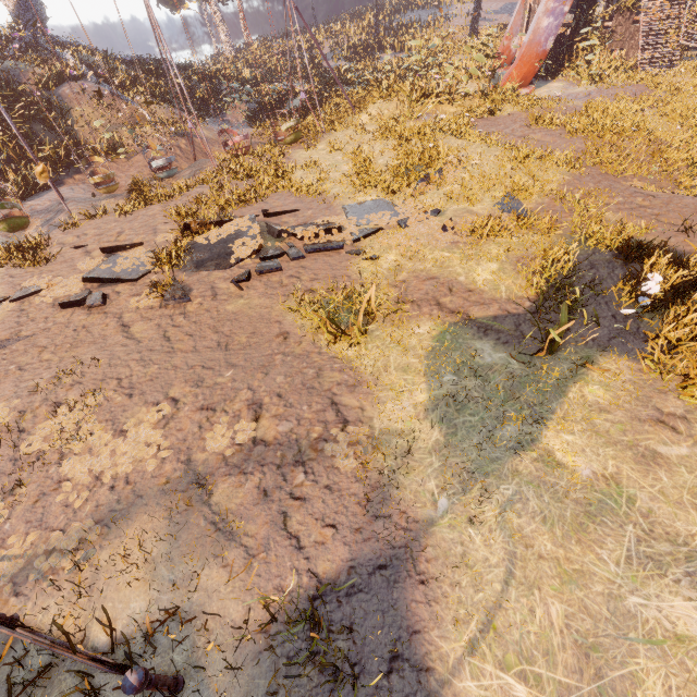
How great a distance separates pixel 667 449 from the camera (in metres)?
4.20

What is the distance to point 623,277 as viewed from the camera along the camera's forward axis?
6625 millimetres

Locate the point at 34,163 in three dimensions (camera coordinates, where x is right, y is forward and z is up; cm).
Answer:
(-1483, 1645, 872)

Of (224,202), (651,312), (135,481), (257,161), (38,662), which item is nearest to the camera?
(38,662)

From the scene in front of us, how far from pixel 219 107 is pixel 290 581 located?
96.7ft

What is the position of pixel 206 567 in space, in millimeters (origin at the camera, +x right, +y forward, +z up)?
(-1527, 3744, -2358)

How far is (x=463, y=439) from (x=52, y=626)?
4817 millimetres

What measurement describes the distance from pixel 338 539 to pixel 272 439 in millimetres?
1629

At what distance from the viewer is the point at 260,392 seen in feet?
17.9

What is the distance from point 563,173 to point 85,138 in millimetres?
21168

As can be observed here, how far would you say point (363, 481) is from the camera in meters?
4.30

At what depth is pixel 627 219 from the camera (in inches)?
320

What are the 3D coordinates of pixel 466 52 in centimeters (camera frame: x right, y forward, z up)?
(998, 2942, 2496)

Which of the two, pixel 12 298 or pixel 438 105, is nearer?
pixel 12 298

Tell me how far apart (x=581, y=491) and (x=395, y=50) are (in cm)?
4205

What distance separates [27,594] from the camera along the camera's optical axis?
3.75 meters

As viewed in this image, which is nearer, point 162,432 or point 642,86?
point 162,432

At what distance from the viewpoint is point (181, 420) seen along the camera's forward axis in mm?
5195

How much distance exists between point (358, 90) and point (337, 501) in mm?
25733

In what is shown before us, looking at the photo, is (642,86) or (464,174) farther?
(642,86)

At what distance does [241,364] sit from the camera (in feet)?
20.3

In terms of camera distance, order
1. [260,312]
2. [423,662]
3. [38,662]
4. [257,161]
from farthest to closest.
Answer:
[257,161] > [260,312] > [38,662] > [423,662]

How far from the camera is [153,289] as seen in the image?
8.60m
